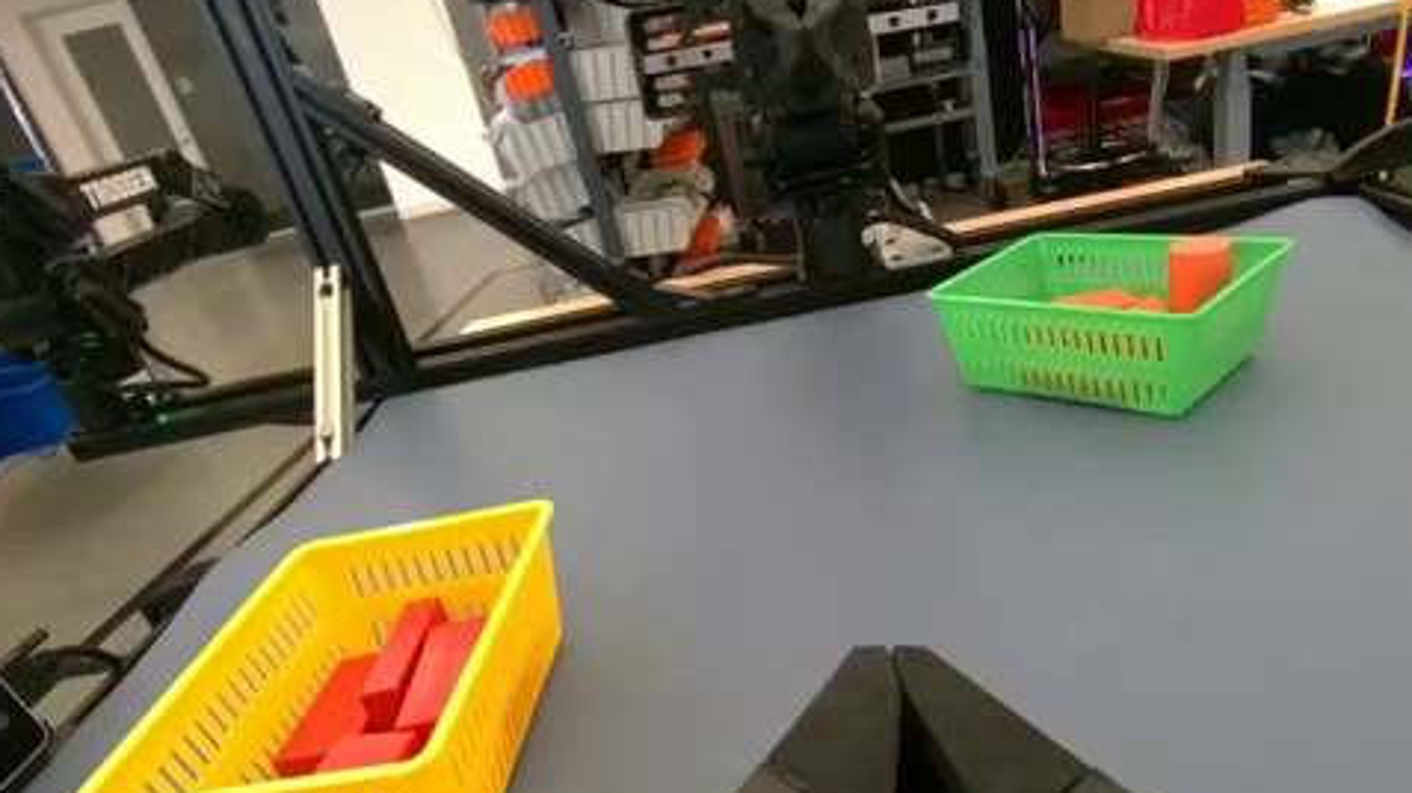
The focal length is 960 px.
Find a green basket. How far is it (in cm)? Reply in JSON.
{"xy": [1141, 362], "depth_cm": 43.7}
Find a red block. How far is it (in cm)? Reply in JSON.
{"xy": [424, 616], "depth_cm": 36.5}
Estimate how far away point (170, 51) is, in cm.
381.3
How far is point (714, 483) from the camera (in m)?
0.486
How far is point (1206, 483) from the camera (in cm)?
39.1
